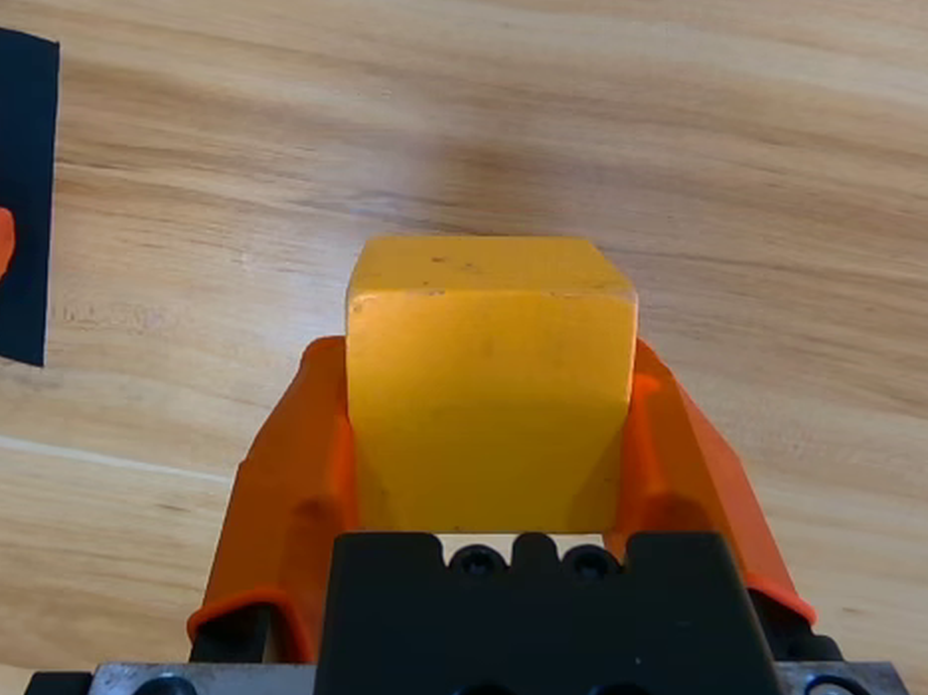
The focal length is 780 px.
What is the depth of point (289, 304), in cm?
24.6
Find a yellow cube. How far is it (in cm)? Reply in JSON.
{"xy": [491, 344], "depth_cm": 11.2}
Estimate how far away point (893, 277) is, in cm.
23.6
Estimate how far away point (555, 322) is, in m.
0.11
